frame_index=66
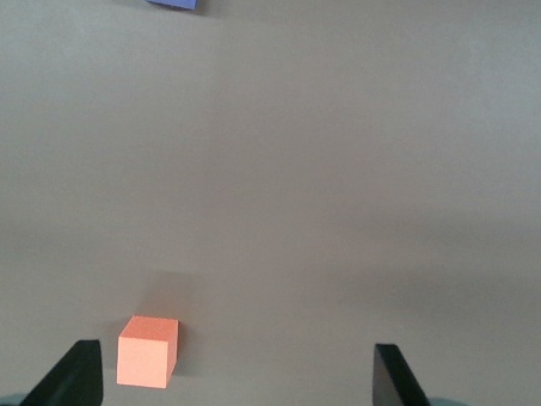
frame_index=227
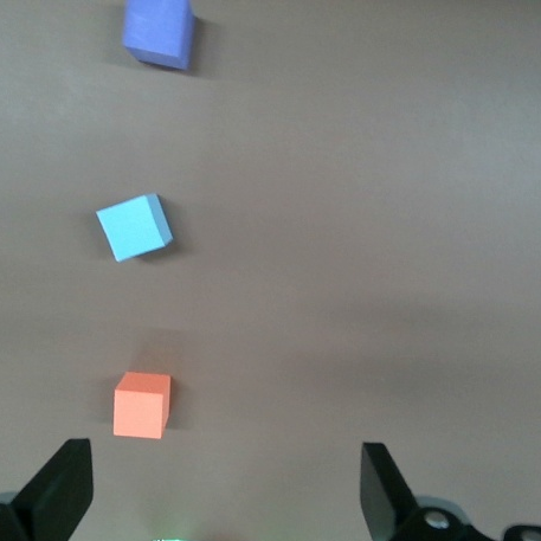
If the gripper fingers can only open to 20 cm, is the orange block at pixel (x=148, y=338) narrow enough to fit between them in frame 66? yep
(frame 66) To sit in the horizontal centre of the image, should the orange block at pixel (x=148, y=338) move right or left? right
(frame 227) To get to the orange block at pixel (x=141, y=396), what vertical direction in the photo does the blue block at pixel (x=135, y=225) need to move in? down
